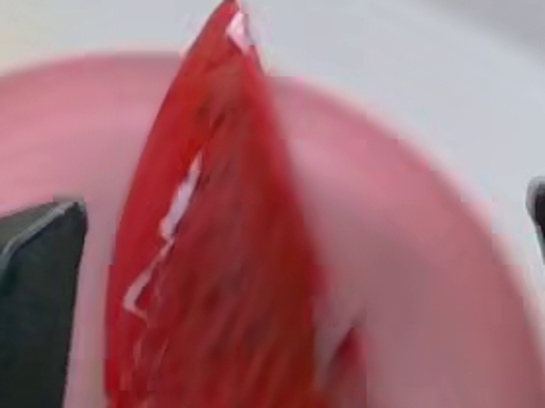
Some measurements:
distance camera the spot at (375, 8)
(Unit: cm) Looks like 33.7 cm.
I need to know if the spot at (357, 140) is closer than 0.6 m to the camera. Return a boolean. True
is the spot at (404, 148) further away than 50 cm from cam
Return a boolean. False
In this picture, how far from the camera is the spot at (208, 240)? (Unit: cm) 15.8 cm from the camera.
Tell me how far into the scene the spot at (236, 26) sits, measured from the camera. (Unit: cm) Somewhere near 18.6 cm.
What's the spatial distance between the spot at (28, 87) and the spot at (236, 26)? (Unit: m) They're about 0.085 m apart.
